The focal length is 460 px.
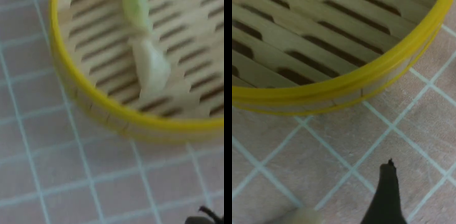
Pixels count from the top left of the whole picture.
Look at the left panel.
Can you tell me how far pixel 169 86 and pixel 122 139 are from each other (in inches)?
2.51

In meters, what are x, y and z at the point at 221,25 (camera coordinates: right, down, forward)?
(0.097, -0.077, 0.447)

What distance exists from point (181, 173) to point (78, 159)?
94 millimetres

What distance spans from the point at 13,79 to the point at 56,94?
4.4 cm

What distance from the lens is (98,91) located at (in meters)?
0.379

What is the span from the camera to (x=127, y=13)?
42.5 centimetres

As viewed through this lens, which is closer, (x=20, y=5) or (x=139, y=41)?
(x=139, y=41)

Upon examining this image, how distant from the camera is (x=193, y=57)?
435 mm

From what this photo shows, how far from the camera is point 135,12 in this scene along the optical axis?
0.419 metres

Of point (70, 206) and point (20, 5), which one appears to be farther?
point (20, 5)

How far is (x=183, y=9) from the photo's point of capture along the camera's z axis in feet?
1.460

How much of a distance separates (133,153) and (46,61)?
4.75 inches

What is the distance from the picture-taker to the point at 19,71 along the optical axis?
43.9 centimetres

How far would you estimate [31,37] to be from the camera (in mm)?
449

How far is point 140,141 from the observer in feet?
1.427

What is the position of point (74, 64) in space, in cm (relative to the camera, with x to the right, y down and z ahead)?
(-3.3, -4.3, 41.8)
